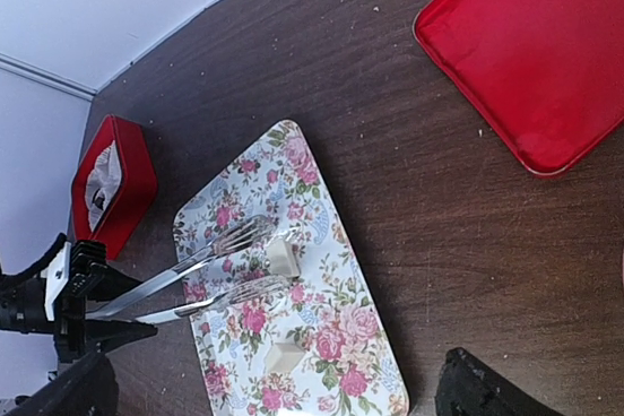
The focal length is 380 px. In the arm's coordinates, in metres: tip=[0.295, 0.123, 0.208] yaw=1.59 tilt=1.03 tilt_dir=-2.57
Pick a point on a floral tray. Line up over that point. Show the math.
Floral tray: at (344, 393)
Going straight down, the gripper lands at: (466, 332)
Gap right in the image: about -0.103 m
Gap up in the image: about -0.043 m
Image right, in the arm's axes = (cos(yaw), sin(yaw)) = (cos(1.59), sin(1.59)) = (-0.019, 1.000)
Image up, in the arm's axes = (-sin(yaw), cos(yaw)) = (-1.000, -0.019)
Move = gap right * image right + gap up * image up = -0.103 * (-0.019, 1.000) + (-0.043) * (-1.000, -0.019) = (0.045, -0.102) m
Target = tip + move = (0.295, 0.123) + (0.045, -0.102) = (0.340, 0.021) m
Distance to move = sqrt(0.045^2 + (-0.102)^2) = 0.111 m
Lined up before moving (within 0.02 m)? 0.111 >= 0.02, so no
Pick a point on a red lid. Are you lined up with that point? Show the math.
Red lid: at (527, 29)
Going straight down, the gripper lands at: (466, 332)
Gap right in the image: about 0.101 m
Gap up in the image: about 0.209 m
Image right, in the arm's axes = (cos(yaw), sin(yaw)) = (cos(1.59), sin(1.59)) = (-0.019, 1.000)
Image up, in the arm's axes = (-sin(yaw), cos(yaw)) = (-1.000, -0.019)
Move = gap right * image right + gap up * image up = 0.101 * (-0.019, 1.000) + 0.209 * (-1.000, -0.019) = (-0.211, 0.097) m
Target = tip + move = (0.295, 0.123) + (-0.211, 0.097) = (0.084, 0.220) m
Distance to move = sqrt((-0.211)^2 + 0.097^2) = 0.232 m
Lined up (within 0.02 m)? 0.232 >= 0.02, so no
